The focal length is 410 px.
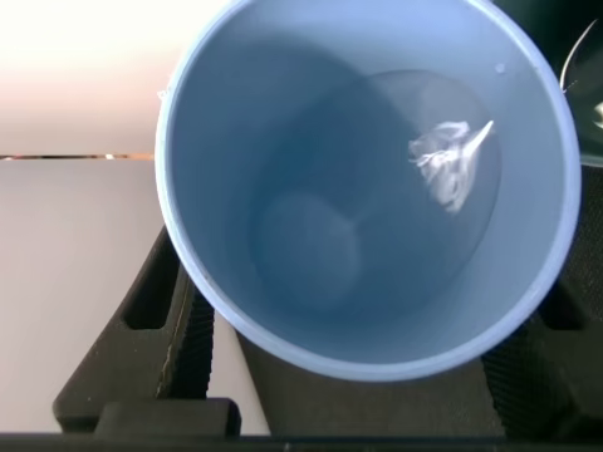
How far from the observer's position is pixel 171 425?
0.06 metres

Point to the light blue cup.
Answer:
[320, 239]

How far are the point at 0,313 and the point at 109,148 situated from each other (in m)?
0.16

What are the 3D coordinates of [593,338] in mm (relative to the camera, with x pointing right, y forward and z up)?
(54, 74, -21)

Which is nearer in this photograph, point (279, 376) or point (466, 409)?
point (466, 409)

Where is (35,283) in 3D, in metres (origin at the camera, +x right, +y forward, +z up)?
(-0.208, 0.315, -0.045)

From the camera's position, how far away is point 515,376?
81 mm

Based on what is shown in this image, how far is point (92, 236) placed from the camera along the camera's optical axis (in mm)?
340

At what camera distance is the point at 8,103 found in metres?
0.30

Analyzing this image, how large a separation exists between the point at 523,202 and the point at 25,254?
36.0cm

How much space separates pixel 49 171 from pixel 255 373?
0.26 meters

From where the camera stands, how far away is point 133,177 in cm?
37.5

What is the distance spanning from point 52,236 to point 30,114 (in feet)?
0.32

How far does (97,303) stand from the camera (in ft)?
1.05

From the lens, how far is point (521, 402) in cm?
8.0

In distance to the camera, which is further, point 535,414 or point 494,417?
point 494,417

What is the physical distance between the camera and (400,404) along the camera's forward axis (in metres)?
0.27

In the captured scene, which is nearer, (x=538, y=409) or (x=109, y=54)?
(x=538, y=409)
